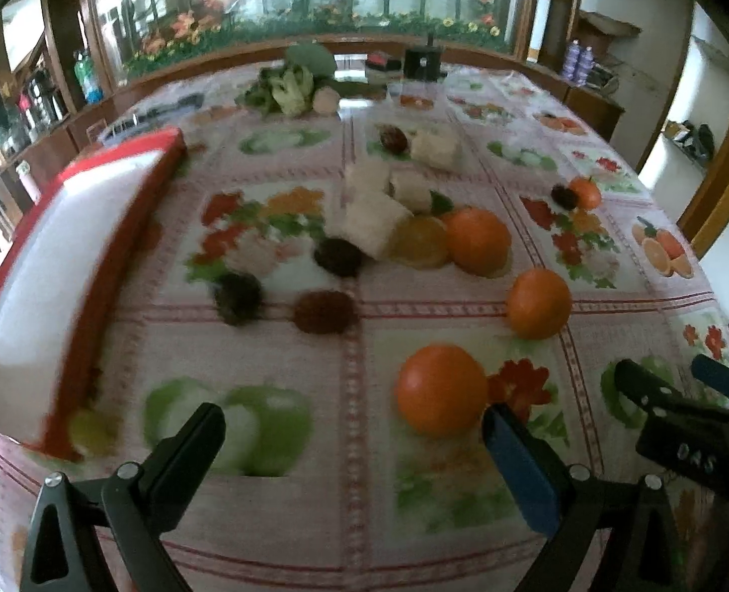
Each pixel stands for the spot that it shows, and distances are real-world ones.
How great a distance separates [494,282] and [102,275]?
0.231 meters

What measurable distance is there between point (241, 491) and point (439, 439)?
0.279 ft

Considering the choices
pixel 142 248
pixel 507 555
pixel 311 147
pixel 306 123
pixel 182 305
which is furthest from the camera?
pixel 306 123

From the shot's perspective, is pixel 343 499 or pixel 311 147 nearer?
pixel 343 499

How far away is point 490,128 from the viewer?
29.9cm

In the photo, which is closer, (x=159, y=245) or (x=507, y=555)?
(x=507, y=555)

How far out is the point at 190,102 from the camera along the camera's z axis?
1.120 feet

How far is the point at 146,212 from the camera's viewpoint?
18.5cm

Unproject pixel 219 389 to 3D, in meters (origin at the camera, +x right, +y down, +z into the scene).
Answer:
(-0.066, 0.042, 0.125)

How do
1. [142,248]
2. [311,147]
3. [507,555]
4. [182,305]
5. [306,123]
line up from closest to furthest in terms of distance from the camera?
[507,555]
[182,305]
[142,248]
[311,147]
[306,123]

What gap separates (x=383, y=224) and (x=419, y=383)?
0.077 metres

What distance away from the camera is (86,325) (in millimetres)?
117

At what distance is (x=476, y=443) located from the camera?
4.55 inches

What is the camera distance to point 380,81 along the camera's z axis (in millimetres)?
387

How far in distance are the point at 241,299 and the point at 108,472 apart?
0.115 meters

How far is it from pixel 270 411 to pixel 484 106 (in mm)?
436

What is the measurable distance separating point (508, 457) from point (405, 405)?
0.140 ft

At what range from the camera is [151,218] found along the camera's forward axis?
0.639ft

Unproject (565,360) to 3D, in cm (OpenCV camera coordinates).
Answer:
(10.9, 3.3, 13.9)

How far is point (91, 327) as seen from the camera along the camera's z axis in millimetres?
122

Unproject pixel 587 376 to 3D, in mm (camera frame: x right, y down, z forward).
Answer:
(123, 42, 134)

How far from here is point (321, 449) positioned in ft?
0.370
